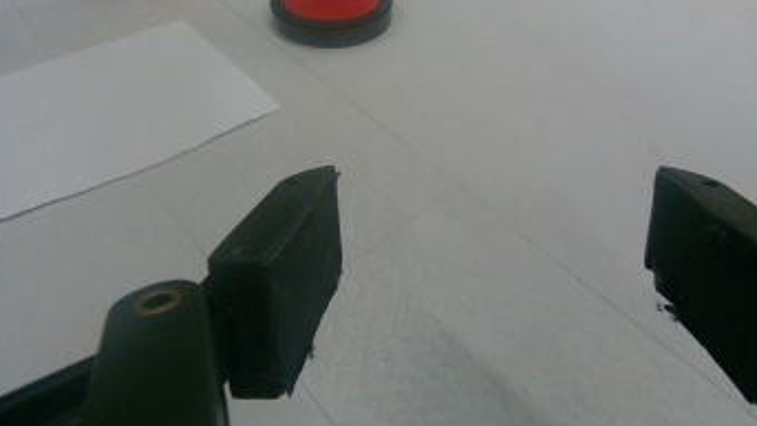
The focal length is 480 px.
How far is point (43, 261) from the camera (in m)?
0.16
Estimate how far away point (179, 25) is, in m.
0.27
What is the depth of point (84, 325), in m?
0.15
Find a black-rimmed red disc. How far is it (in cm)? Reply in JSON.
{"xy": [329, 3], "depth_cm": 27.3}
